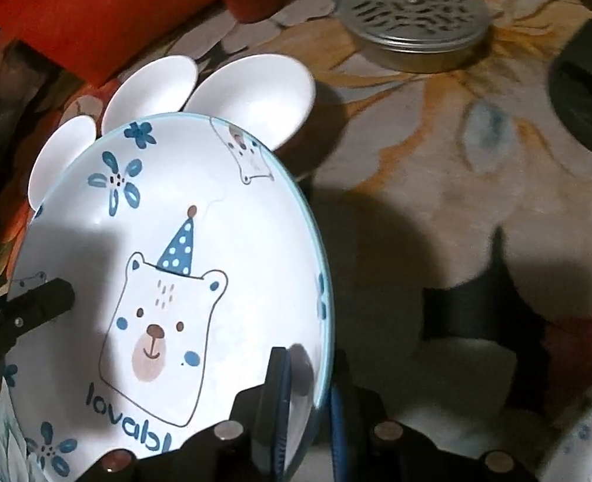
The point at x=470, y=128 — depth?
10.0 inches.
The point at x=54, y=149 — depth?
13.5 inches.
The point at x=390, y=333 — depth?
9.0 inches.
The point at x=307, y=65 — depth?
12.6 inches.
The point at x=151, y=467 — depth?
2.5 inches.
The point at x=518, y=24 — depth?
10.7 inches.
